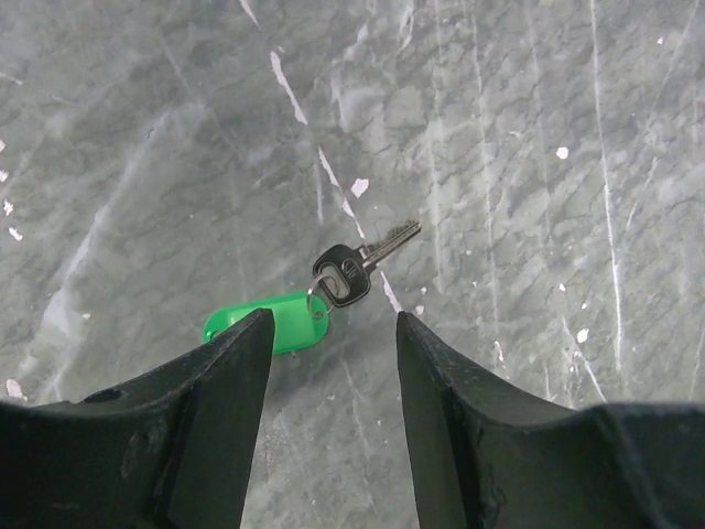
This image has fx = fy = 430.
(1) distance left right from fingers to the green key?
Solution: Estimate: 0.022 m to the left.
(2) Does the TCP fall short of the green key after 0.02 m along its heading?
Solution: nope
